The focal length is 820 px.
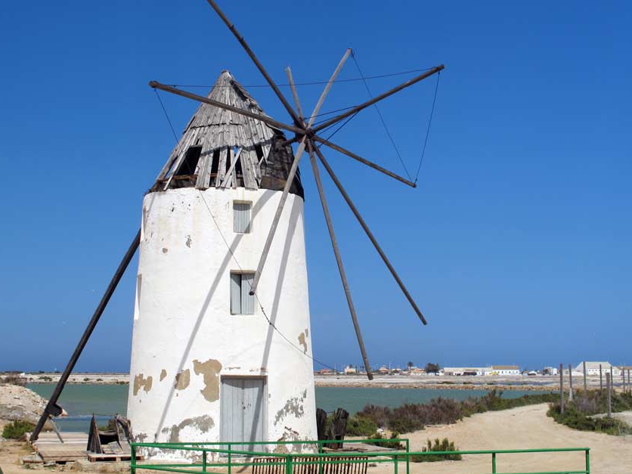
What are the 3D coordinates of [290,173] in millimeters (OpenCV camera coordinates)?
(-516, -1292, 16600)

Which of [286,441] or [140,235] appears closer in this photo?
[286,441]

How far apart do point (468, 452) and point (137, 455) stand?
780 centimetres

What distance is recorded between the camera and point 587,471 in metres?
11.4

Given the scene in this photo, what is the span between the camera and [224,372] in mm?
15634

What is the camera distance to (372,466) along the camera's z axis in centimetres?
1707

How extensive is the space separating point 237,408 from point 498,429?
12.6 m

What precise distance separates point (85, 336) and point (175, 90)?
21.0ft

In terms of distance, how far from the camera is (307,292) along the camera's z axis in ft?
57.4

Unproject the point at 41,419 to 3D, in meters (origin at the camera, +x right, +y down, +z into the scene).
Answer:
(-6.35, 4.22, 18.80)

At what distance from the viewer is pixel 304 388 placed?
655 inches

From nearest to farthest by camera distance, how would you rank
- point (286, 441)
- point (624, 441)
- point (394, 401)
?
point (286, 441), point (624, 441), point (394, 401)

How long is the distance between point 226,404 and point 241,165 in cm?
481

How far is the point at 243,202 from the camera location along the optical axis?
53.9 ft

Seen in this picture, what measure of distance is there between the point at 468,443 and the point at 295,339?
314 inches

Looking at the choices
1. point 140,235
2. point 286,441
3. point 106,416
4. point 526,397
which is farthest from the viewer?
point 526,397

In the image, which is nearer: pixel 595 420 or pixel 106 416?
pixel 595 420

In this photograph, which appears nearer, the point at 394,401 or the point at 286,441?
the point at 286,441

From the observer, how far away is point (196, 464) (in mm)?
14152

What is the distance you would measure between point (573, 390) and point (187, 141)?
30.1m

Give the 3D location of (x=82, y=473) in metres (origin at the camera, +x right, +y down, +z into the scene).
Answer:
(-4.32, 4.36, 14.99)

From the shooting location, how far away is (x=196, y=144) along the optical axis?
1721 centimetres

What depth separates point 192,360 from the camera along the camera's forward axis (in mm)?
15690
